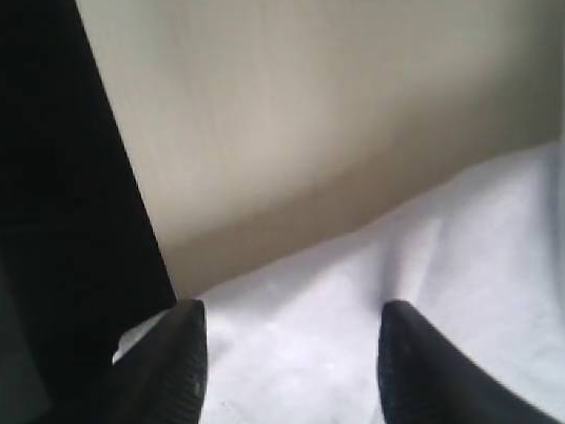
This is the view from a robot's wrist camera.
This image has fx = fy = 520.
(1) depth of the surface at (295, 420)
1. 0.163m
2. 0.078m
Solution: 1
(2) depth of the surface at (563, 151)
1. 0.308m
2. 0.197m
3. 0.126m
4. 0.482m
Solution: 3
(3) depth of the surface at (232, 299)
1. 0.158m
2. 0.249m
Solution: 1
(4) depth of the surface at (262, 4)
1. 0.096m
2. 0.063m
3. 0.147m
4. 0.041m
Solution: 3
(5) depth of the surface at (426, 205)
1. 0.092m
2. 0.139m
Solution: 2
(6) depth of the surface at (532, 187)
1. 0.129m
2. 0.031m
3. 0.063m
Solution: 1
